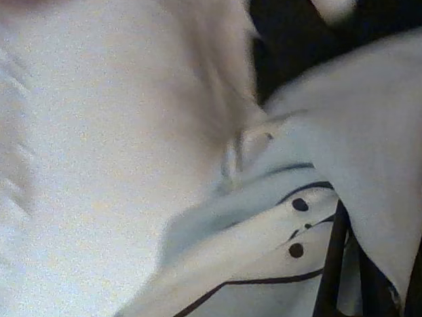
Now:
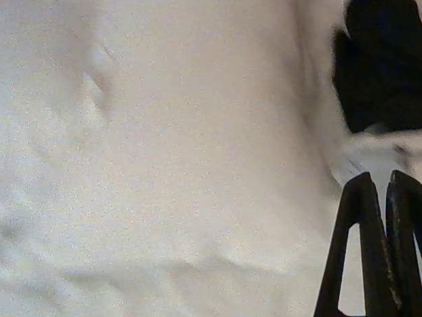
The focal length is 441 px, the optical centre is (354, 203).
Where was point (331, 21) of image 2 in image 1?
[242, 28]
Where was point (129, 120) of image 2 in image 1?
[46, 206]
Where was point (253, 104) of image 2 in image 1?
[150, 149]
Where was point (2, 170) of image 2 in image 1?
out of view
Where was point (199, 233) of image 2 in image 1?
[138, 289]
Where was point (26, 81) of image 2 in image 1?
out of view
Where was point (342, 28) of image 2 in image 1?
[251, 32]
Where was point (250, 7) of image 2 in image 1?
[136, 54]
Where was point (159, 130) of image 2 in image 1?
[72, 206]
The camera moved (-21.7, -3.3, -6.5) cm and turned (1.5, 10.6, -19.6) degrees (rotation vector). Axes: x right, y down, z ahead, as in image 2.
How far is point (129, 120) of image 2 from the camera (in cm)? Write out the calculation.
In image 1: (46, 206)
Lens distortion: small
Corrected for the turn = (46, 206) rotated by (-1.5, -10.6, 19.6) degrees = (-74, 83)
Parallax in x = -74 - 129 = -203 px
Pixels from centre = -74 - 354 = -428 px
Depth = (focal length × move right - pixels from centre × move ahead) / parallax = (441 × (-21.7) - (-428) × (-6.5)) / (-203) = (-9569.7 - 2782) / (-203) = -12351.7 / (-203) = 60.8 cm
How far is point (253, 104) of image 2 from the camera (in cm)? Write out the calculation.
In image 1: (150, 149)
Lens distortion: small
Corrected for the turn = (150, 149) rotated by (-1.5, -10.6, 19.6) degrees = (76, 69)
Parallax in x = 76 - 253 = -177 px
Pixels from centre = 76 - 354 = -278 px
Depth = (focal length × move right - pixels from centre × move ahead) / parallax = (441 × (-21.7) - (-278) × (-6.5)) / (-177) = (-9569.7 - 1807) / (-177) = -11376.7 / (-177) = 64.3 cm
